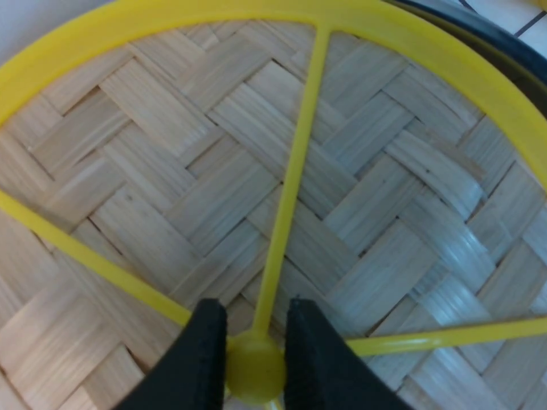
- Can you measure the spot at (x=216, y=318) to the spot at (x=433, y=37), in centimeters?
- 10.0 centimeters
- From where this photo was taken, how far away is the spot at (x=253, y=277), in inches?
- 4.9 inches
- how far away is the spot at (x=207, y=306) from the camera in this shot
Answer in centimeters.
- 10.9 centimeters
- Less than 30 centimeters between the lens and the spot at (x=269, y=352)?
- yes
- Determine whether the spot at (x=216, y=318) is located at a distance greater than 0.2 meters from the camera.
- no
